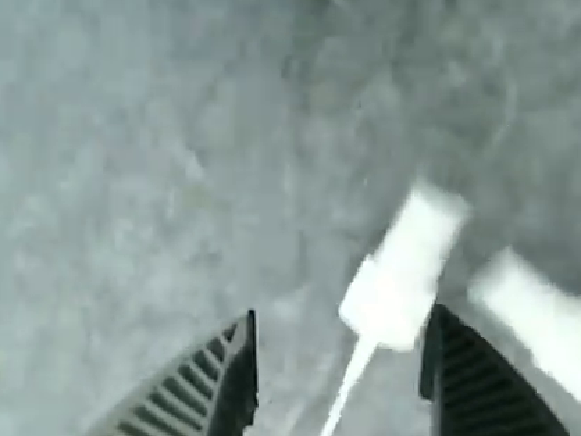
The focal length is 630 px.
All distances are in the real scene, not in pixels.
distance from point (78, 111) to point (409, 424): 148 millimetres
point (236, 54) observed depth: 198 millimetres
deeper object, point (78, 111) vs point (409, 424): Point (78, 111)
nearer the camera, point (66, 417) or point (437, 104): Point (437, 104)
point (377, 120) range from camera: 184 millimetres
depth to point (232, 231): 195 millimetres
